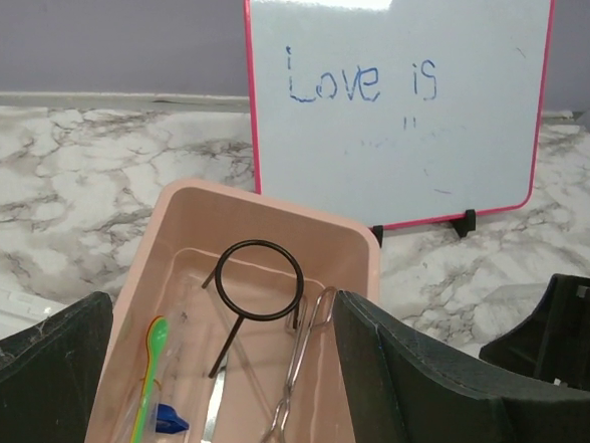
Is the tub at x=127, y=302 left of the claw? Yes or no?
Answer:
yes
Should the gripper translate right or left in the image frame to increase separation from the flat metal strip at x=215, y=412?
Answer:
right
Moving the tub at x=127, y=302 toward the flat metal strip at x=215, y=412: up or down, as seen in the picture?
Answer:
down
